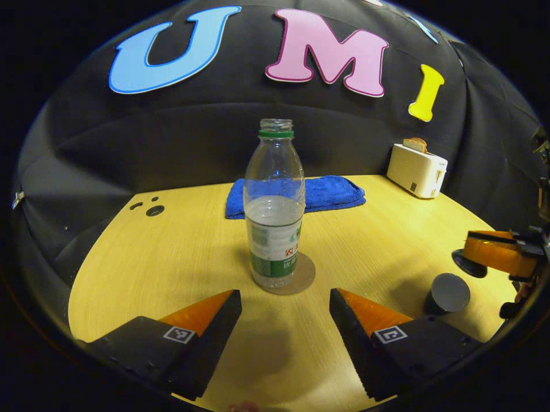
Camera-to-spot at <431, 146> range?
17.5 in

Report the depth value at the spot at <185, 320>.
3.1 in

What distance is the spot at <215, 324> from the camera at?
3.2 in

Less than 5 in between the lens and the spot at <211, 316>? Write 1 for yes and 0 for no.
1

Report the depth value at the spot at <187, 317>.
3.2 in

